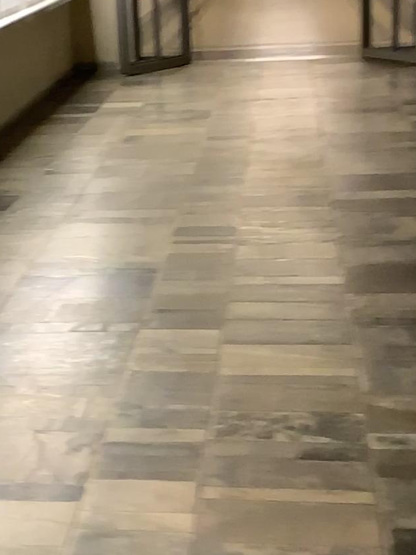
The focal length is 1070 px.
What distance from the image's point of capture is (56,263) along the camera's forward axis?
460cm

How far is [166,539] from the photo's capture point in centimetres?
266

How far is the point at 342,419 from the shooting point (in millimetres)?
3215

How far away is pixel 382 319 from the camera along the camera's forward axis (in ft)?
12.9

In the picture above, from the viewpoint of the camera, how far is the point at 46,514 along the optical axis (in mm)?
2765

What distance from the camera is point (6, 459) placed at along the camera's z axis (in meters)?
3.03

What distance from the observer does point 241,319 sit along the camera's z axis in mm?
3959

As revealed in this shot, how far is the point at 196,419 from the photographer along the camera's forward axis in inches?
127
